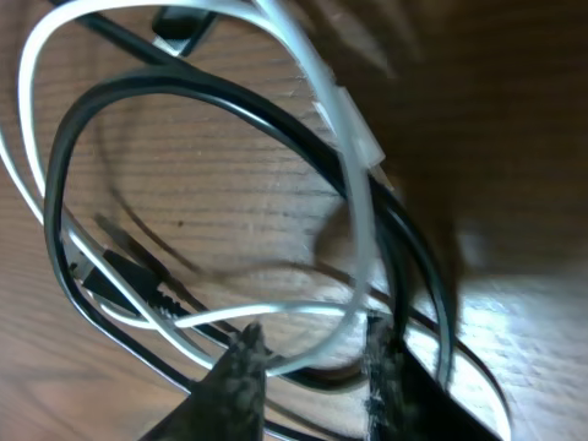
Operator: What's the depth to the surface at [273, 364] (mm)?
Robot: 130 millimetres, roughly.
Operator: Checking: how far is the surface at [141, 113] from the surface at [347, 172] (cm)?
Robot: Estimated: 6.5 centimetres.
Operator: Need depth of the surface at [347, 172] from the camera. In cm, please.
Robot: 8.3 centimetres from the camera.
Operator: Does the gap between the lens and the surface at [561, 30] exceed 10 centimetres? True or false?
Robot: False
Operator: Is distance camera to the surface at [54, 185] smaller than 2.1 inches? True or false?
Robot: False
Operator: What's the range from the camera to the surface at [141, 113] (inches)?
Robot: Looks like 4.5 inches.
